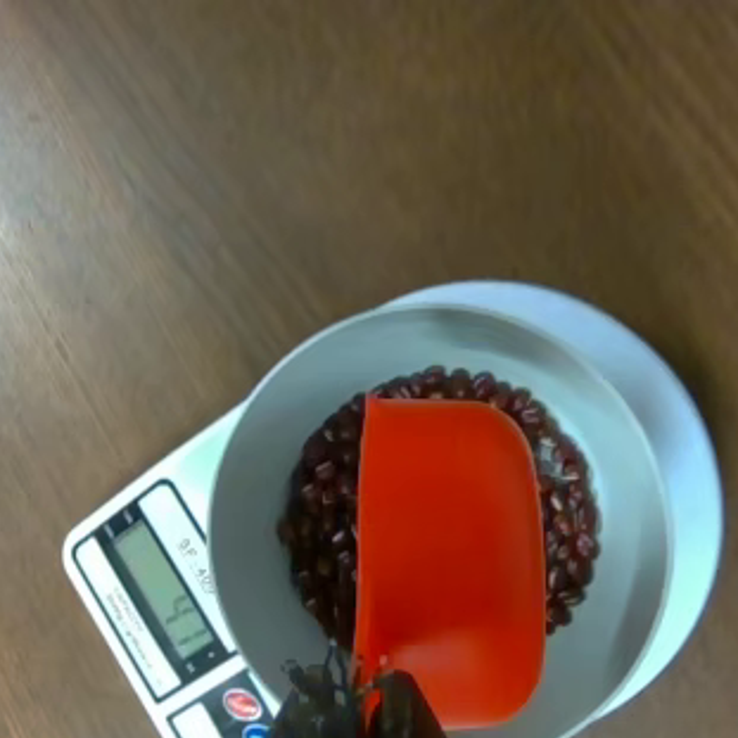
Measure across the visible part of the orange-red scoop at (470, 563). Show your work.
True size ~ 2.6 cm
Edges: (359, 560), (542, 566)
Size in the image = sqrt((542 - 359)**2 + (566 - 560)**2) = 183 px
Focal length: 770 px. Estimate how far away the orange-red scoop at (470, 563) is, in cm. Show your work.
Depth = focal length * true size / size in the image = 770 * 2.6 / 183 = 10.9 cm
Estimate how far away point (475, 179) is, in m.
0.281
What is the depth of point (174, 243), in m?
0.306
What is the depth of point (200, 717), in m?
0.284
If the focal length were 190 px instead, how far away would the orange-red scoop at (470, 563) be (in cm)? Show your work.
Depth = focal length * true size / size in the image = 190 * 2.6 / 183 = 2.7 cm
